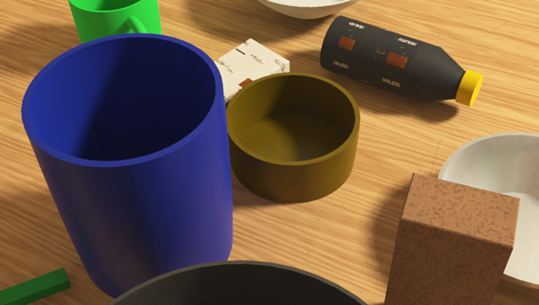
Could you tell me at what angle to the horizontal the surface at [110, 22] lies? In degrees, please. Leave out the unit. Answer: 90
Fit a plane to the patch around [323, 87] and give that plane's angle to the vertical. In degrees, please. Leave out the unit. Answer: 0
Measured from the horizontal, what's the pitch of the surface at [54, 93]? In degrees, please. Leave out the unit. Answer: 90
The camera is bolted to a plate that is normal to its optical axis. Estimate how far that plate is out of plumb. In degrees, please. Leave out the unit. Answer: 46
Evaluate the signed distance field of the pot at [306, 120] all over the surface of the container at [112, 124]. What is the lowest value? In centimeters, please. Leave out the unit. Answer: 2
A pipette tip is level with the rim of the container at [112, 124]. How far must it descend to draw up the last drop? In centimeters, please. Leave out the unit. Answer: 14
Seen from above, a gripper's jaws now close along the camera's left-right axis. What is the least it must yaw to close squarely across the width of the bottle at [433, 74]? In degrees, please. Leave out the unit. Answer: 58
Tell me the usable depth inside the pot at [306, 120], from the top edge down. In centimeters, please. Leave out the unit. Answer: 4
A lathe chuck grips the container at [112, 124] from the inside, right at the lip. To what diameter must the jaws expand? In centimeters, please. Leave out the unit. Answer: 11
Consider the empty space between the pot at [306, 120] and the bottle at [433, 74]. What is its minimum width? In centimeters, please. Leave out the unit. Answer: 5
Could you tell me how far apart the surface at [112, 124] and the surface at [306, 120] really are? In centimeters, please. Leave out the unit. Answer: 18
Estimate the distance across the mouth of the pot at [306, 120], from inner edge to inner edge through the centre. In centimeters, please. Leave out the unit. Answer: 10
